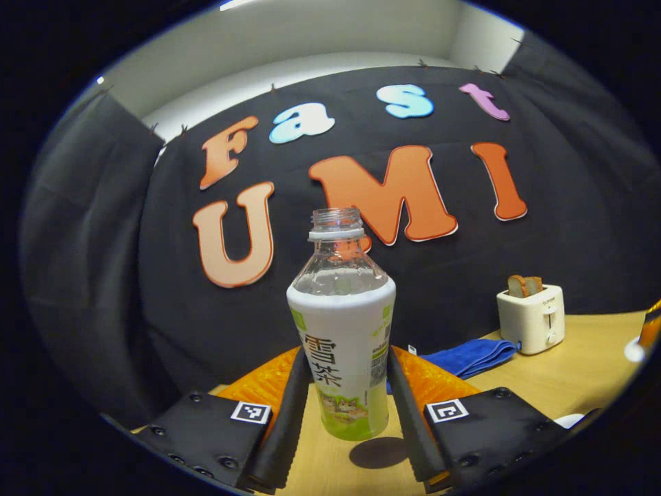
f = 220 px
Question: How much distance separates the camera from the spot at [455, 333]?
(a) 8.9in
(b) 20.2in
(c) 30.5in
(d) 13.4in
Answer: b

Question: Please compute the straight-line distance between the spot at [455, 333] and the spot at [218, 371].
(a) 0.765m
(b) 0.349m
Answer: a

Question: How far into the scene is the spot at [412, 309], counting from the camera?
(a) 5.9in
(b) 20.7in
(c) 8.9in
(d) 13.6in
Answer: b

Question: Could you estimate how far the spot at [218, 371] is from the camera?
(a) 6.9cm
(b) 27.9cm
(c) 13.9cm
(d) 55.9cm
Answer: d

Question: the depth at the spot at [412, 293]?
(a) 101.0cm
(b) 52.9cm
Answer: b

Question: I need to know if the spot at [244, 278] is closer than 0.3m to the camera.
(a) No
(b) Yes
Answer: a

